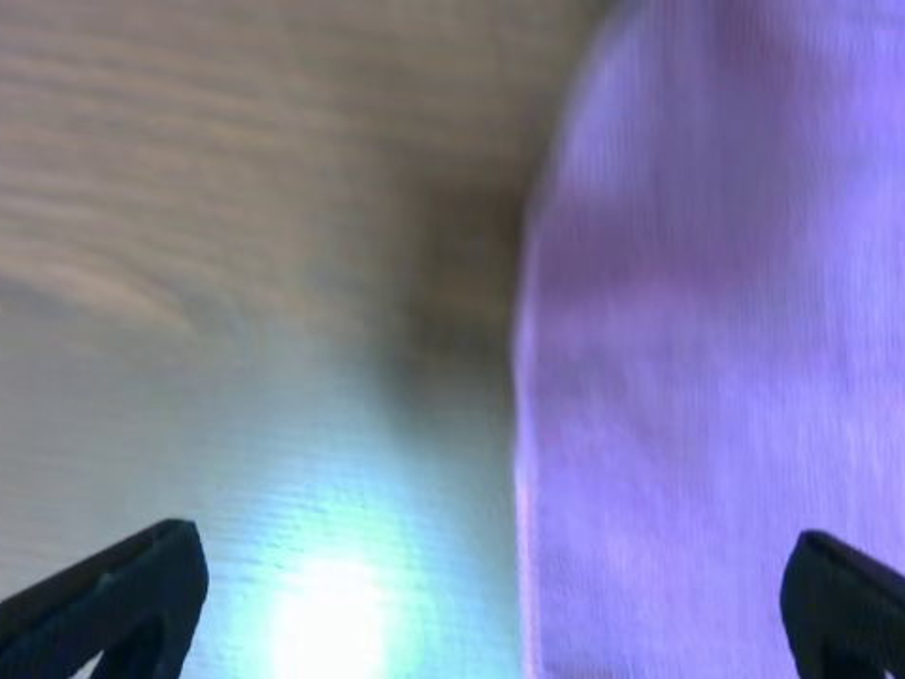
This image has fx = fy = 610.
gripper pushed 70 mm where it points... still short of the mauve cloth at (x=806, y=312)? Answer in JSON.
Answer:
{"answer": true}
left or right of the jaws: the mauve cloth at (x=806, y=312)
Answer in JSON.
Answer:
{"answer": "right"}
